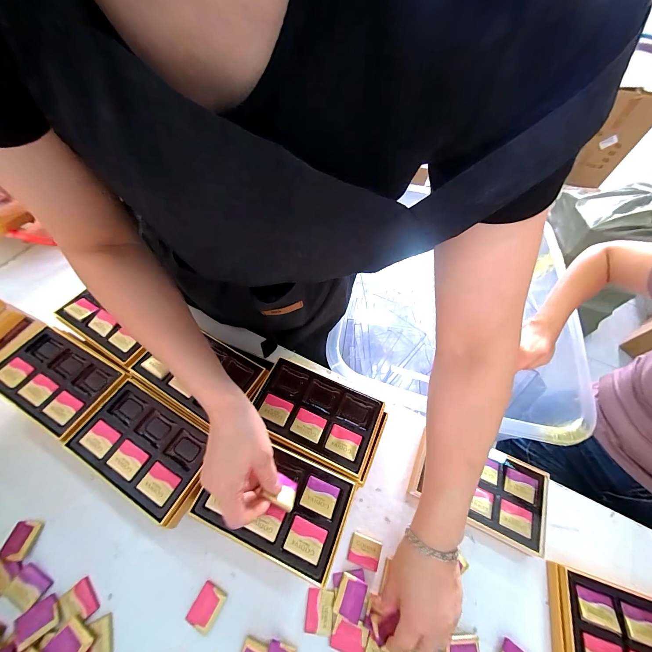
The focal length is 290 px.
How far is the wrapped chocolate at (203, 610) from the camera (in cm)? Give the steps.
Opposite edges: (218, 585), (193, 628)
True span ≈ 5.8 cm
Span in the image = sqrt((218 - 193)^2 + (628 - 585)^2) = 50 px
Depth = focal length * true span / span in the image = 290 * 5.8 / 50 = 33.6 cm
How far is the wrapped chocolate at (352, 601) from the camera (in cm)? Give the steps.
Opposite edges: (358, 577), (346, 620)
True span ≈ 5.3 cm
Span in the image = sqrt((358 - 346)^2 + (620 - 577)^2) = 45 px
Depth = focal length * true span / span in the image = 290 * 5.3 / 45 = 34.2 cm
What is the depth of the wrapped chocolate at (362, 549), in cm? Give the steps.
Opposite edges: (348, 547), (380, 557)
True span ≈ 4.3 cm
Span in the image = sqrt((380 - 348)^2 + (557 - 547)^2) = 34 px
Depth = focal length * true span / span in the image = 290 * 4.3 / 34 = 36.7 cm
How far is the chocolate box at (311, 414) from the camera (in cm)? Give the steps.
Opposite edges: (260, 389), (376, 447)
True span ≈ 17.2 cm
Span in the image = sqrt((376 - 260)^2 + (447 - 389)^2) = 130 px
Depth = focal length * true span / span in the image = 290 * 17.2 / 130 = 38.4 cm
